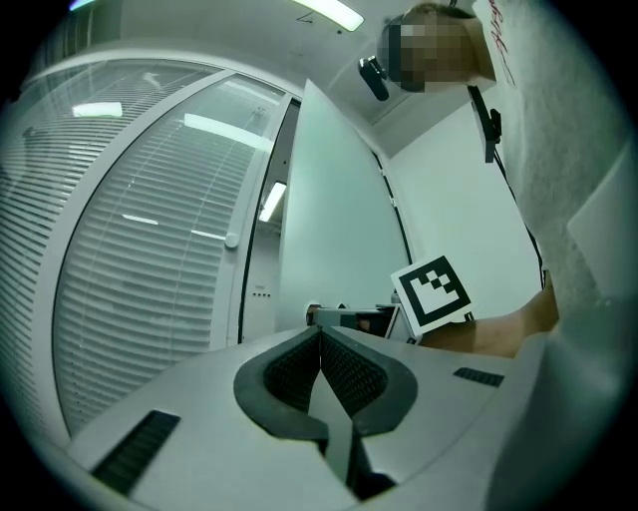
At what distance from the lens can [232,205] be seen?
34.1 centimetres

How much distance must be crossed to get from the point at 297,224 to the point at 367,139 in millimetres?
1393

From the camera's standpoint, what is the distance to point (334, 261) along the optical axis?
0.486 meters

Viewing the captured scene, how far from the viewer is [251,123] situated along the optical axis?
1.534 feet

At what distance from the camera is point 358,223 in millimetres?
640

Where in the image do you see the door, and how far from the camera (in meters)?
[339, 230], 0.550 meters

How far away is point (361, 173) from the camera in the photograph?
2.794 ft

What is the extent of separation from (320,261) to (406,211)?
3.254 feet

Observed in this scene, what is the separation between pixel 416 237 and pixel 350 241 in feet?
2.491

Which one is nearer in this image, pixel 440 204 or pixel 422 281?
pixel 422 281

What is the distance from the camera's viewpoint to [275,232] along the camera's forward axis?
431.2 centimetres

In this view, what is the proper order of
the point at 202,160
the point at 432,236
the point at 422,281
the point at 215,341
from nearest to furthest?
the point at 422,281
the point at 215,341
the point at 202,160
the point at 432,236

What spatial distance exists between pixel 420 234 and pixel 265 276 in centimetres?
361.8

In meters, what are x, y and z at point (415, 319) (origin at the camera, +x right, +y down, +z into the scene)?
(0.090, 0.061, 0.120)

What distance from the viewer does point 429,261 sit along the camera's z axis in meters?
0.138

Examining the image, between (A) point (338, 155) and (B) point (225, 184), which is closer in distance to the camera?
(B) point (225, 184)

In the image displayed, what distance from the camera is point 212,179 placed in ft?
1.086

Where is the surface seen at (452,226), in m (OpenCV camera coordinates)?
(0.930, -0.195, 0.843)
